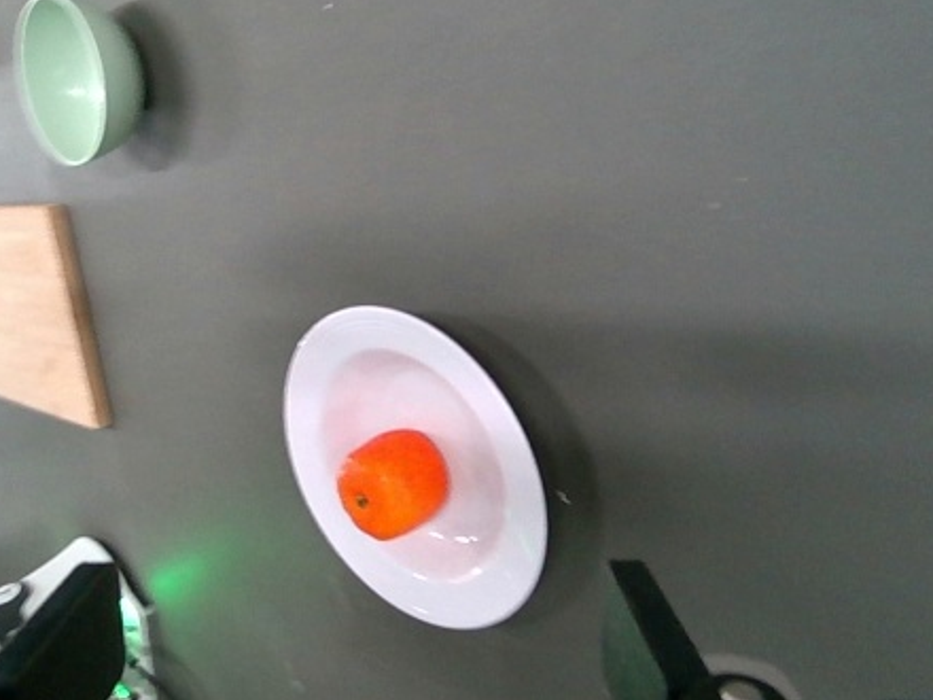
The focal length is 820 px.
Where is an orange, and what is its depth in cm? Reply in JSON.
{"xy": [391, 478], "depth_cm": 51.3}
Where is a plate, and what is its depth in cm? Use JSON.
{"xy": [374, 370], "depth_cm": 54.4}
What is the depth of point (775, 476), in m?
0.399
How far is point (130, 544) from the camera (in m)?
0.912
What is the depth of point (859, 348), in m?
0.359
